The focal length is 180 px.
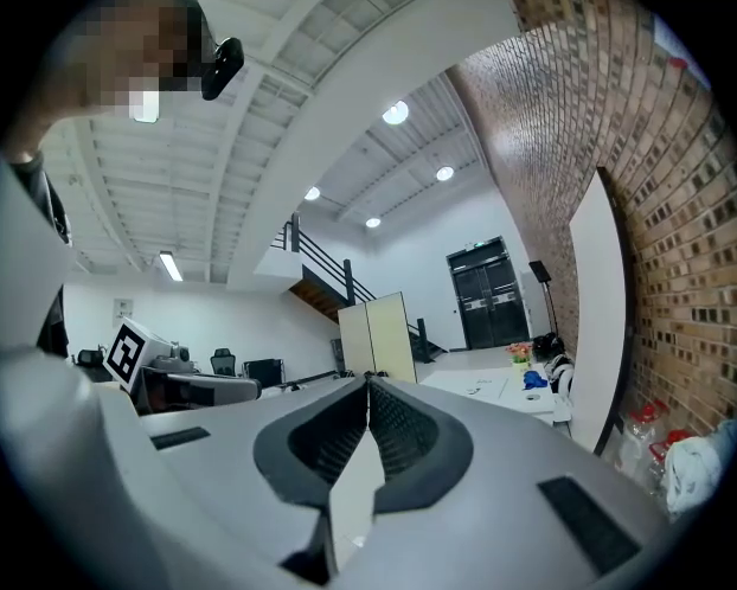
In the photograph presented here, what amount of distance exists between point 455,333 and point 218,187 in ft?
21.600

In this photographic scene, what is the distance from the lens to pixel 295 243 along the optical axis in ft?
12.953

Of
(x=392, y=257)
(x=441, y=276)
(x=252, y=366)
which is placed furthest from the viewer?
(x=392, y=257)

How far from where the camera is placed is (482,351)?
4.700 metres

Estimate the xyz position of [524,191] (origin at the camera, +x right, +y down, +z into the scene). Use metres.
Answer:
(2.639, -1.748, 2.166)

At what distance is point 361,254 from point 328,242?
1.659m

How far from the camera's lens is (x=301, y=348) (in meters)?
4.691

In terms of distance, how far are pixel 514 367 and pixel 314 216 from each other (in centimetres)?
681.8

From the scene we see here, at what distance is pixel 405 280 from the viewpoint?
22.583ft

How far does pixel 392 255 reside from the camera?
7.316m

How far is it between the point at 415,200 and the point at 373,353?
600.4 centimetres

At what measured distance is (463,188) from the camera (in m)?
5.378

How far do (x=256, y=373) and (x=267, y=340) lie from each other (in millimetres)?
967

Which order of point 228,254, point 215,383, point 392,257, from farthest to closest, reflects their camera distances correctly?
point 392,257 > point 228,254 > point 215,383

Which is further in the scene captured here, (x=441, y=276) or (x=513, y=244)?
(x=441, y=276)

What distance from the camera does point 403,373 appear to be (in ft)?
10.342

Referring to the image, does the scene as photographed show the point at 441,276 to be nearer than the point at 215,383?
No

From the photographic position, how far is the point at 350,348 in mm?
4046

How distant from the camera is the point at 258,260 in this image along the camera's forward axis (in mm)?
2622

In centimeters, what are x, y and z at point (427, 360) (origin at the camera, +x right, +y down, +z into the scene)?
(171.2, 193.2, 491.1)

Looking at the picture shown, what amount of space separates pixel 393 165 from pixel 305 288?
473.2 centimetres

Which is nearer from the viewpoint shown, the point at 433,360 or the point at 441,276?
the point at 433,360

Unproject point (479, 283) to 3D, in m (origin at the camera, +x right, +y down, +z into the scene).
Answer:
(3.579, -0.355, 5.204)
